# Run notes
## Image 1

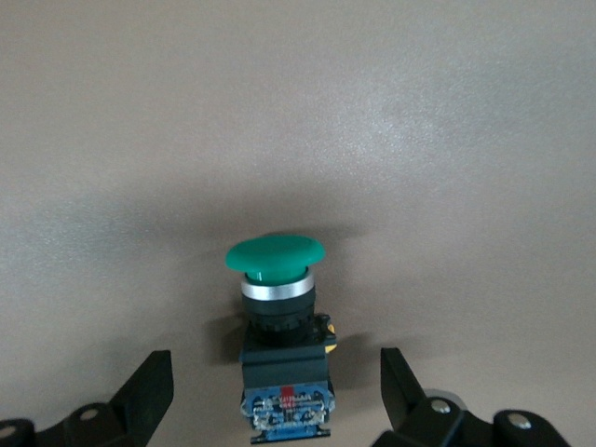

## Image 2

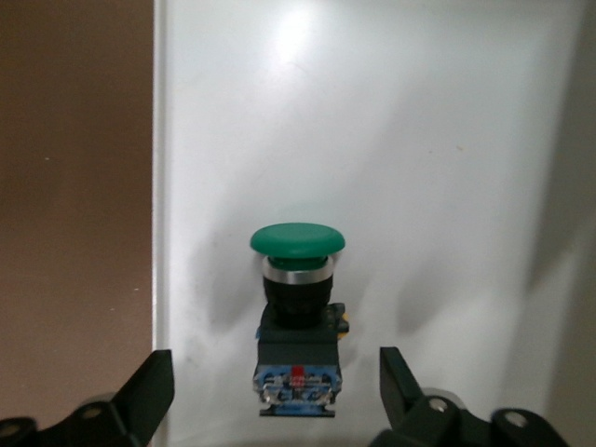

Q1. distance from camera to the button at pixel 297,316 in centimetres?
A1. approx. 14.3 cm

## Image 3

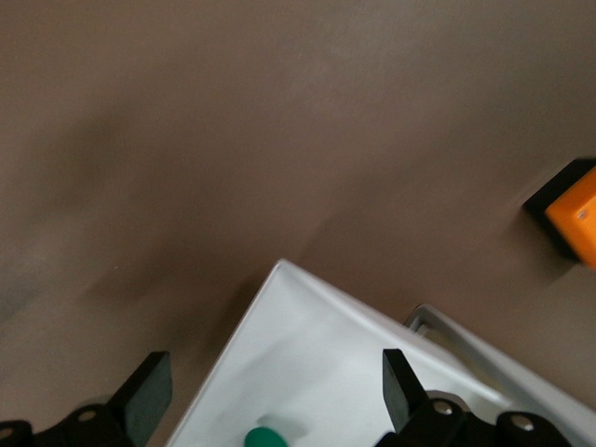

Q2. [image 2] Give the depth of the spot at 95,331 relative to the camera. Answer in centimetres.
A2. approx. 27.0 cm

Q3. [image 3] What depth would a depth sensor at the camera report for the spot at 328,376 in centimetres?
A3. approx. 28.2 cm

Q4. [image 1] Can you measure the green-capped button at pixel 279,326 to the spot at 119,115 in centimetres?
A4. approx. 11.3 cm

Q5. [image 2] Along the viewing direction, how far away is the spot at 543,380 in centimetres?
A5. approx. 17.6 cm

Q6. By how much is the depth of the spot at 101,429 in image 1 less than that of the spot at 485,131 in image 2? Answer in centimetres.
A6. 6.0 cm

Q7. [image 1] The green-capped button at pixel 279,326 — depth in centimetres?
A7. approx. 14.7 cm

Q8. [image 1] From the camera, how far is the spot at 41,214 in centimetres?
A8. approx. 15.9 cm

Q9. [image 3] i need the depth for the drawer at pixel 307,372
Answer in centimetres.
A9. approx. 28.0 cm

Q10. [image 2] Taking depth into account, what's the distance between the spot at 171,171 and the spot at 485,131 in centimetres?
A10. approx. 14.0 cm

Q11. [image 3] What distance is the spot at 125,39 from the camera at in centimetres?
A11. approx. 30.3 cm

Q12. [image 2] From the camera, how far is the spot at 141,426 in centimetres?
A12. approx. 11.9 cm

